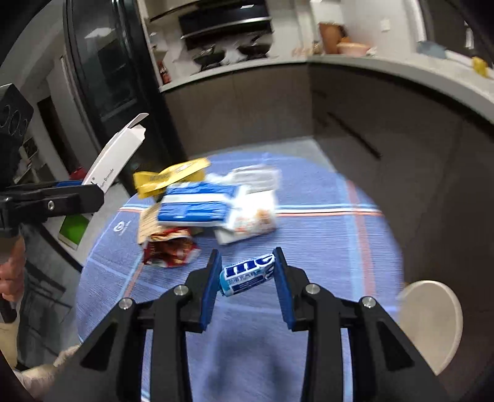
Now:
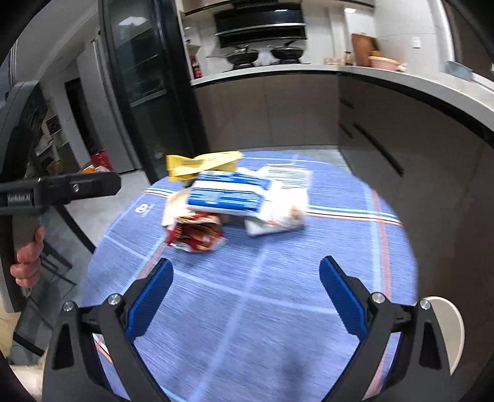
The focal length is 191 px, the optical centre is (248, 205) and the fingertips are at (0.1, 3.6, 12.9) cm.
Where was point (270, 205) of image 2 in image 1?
[236, 212]
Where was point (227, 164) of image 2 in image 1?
[194, 174]
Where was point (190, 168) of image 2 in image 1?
[158, 183]
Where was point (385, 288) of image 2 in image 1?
[365, 284]
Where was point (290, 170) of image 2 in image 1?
[256, 172]
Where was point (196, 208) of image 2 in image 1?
[166, 223]
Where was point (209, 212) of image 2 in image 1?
[179, 226]
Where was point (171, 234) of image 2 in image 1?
[146, 252]
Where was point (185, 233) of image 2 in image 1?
[159, 248]
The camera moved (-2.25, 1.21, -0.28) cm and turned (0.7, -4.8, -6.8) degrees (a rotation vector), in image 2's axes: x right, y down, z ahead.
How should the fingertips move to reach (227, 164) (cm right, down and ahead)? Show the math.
In image 1: (194, 174)
Lens distortion: too large to triangulate
Estimated depth ≈ 30.3 cm
Right of the camera = (x - centre x) * depth / focal length = (227 - 248) * 30.3 / 191 = -3.3 cm
Down from the camera = (y - centre y) * depth / focal length = (164 - 205) * 30.3 / 191 = -6.5 cm
From the fingertips = (right, down, depth) - fingertips = (-3.3, -6.5, 30.3) - (0.1, 3.6, 12.9) = (-3.4, -10.1, 17.4) cm
Between the fingers? no
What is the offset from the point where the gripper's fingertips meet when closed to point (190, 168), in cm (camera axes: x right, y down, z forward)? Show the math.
In image 1: (158, 183)
Lens distortion: too large to triangulate
Estimated depth ≈ 29.3 cm
Right of the camera ≈ -9.3 cm
Down from the camera ≈ -6.0 cm
From the fingertips = (right, down, depth) - fingertips = (-9.3, -6.0, 29.3) - (0.1, 3.6, 12.9) = (-9.4, -9.6, 16.4) cm
Between the fingers? no
